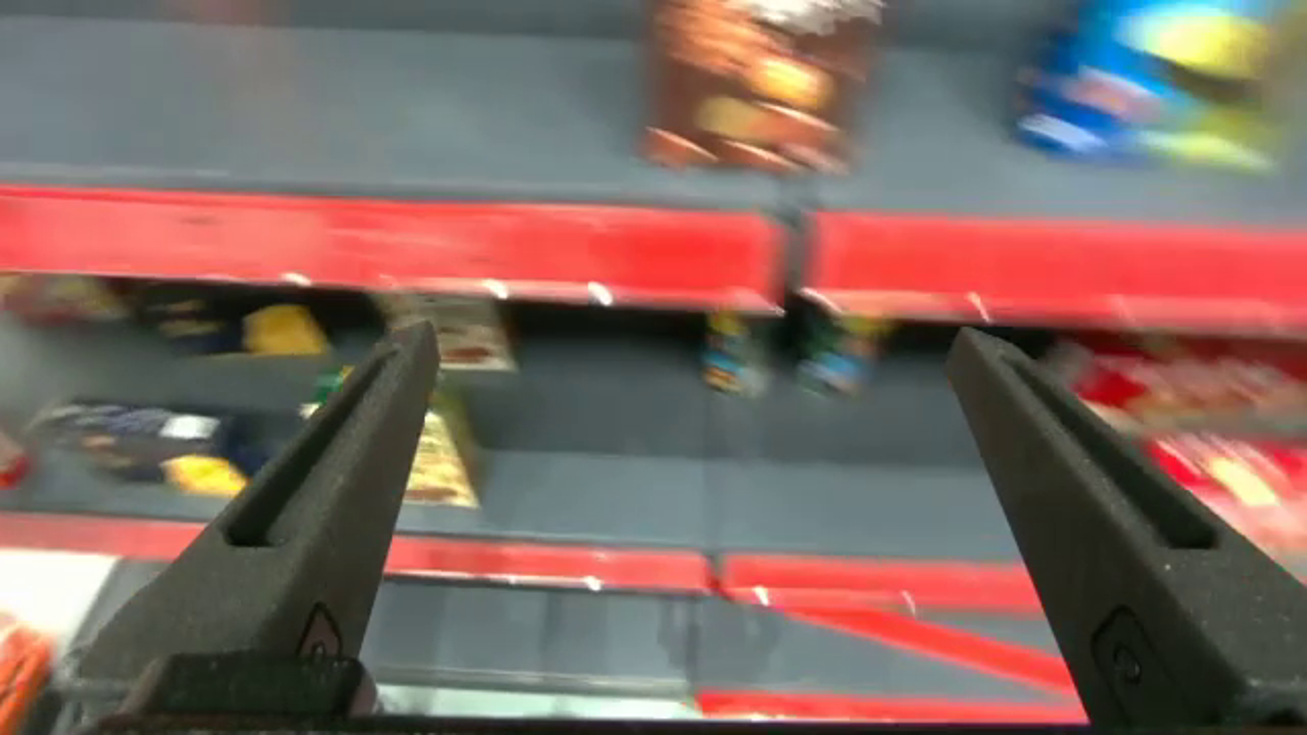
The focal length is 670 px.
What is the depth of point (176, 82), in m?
0.339
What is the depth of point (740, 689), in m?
0.830
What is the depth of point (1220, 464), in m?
0.552
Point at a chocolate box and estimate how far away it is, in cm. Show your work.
Position in the image: (760, 60)
Opposite edges: (652, 85), (860, 85)
Size in the image = 860 − 652 = 208 px
Real size ≈ 8.8 cm
Distance = focal length × real size ÷ size in the image = 670 × 8.8 ÷ 208 = 28.3 cm
